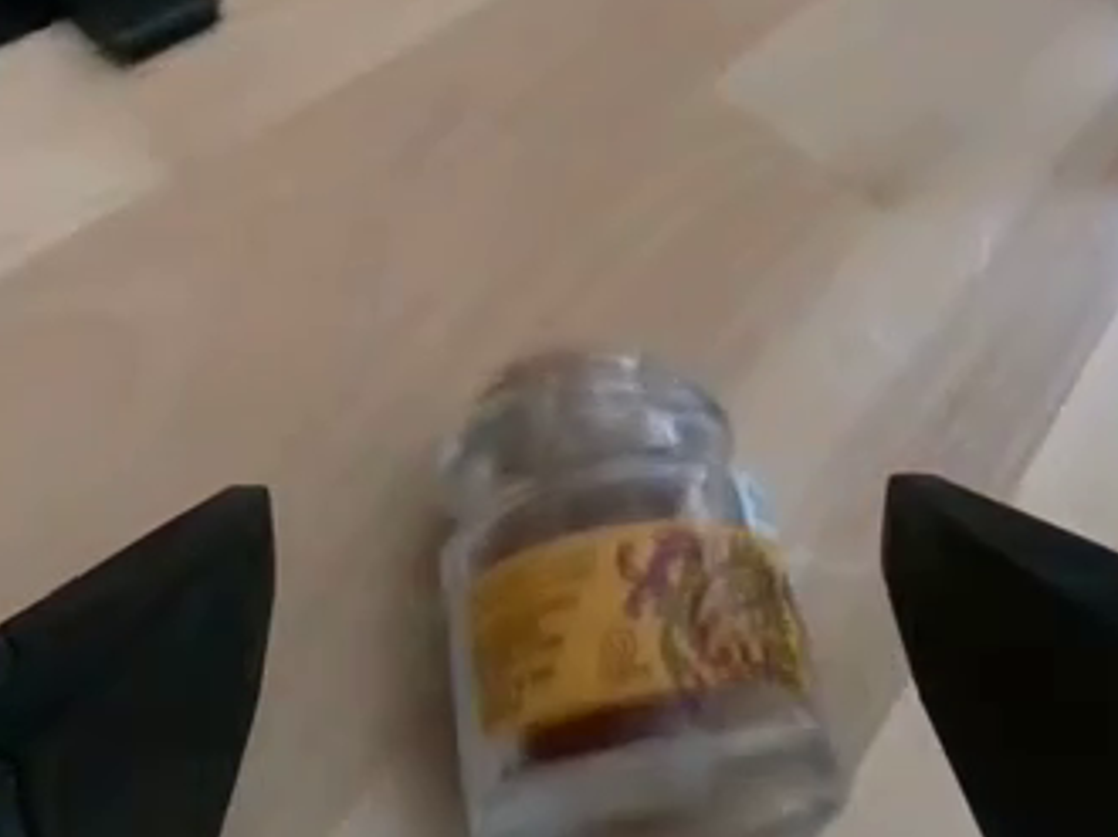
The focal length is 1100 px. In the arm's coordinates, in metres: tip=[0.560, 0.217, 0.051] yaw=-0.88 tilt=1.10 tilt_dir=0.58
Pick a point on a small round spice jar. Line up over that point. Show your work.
Small round spice jar: pixel (625, 587)
Going straight down, the gripper lands at: (532, 582)
Offset right in the image ≈ 0.009 m
Offset up in the image ≈ -0.002 m
Image right, in the arm's axes = (cos(yaw), sin(yaw)) = (cos(-0.88), sin(-0.88)) = (0.637, -0.771)
Image up, in the arm's axes = (-sin(yaw), cos(yaw)) = (0.771, 0.637)
Move = offset right · image right + offset up · image up = 0.009 · (0.637, -0.771) + (-0.002) · (0.771, 0.637) = (0.004, -0.008) m
Goal = tip + move = (0.560, 0.217) + (0.004, -0.008) = (0.564, 0.209) m
Length of the move = √(0.004² + (-0.008)²) = 0.009 m
Lined up before the move (within 0.02 m)? 0.009 < 0.02, so yes
